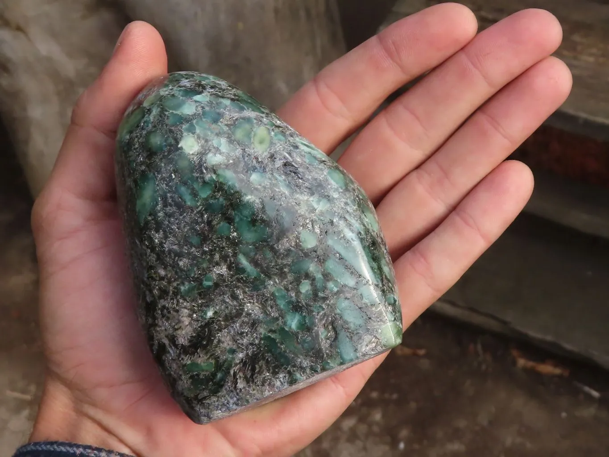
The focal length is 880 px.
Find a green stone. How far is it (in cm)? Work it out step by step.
Pixel: (245, 250)
Edges: (162, 79), (313, 381)
Apparent size = √((313 − 162)² + (381 − 79)²) = 338 px
True size ≈ 10.3 cm
Depth = focal length × true size ÷ apparent size = 880 × 10.3 ÷ 338 = 26.8 cm
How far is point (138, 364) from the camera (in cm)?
30.0
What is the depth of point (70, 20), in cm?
37.6
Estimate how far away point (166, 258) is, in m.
0.267
